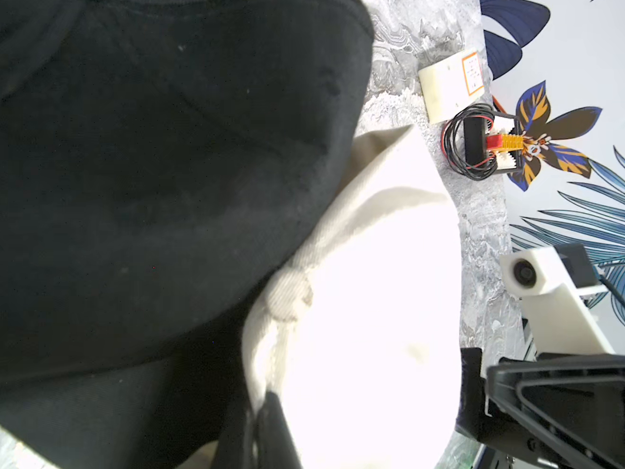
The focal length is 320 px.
Does the camera see the point at [519, 153] from a shorter distance than the black brim at pixel [115, 430]? Answer: Nope
does the point at [81, 401] exceed 5 cm in distance from the camera Answer: Yep
checking depth order, the point at [285, 285] or the point at [429, 72] nearer the camera? Answer: point at [285, 285]
Estimate depth: the point at [90, 440]. (in cm) Just the number. Answer: 11.1
The point at [492, 59] or the point at [414, 69], which one's closer? Answer: point at [414, 69]
Give the 3D distance separating the black brim at pixel [115, 430] and the point at [285, 285]. (in cm) Just the number. Answer: 9.4
I want to know how far the point at [414, 69] is from the point at [429, 72]. (in cm) Just the number. Answer: 1.3
In three-dimensional space, how far apart are the point at [81, 401] and the point at [90, 440] in cm? Just the number. Answer: 1.6
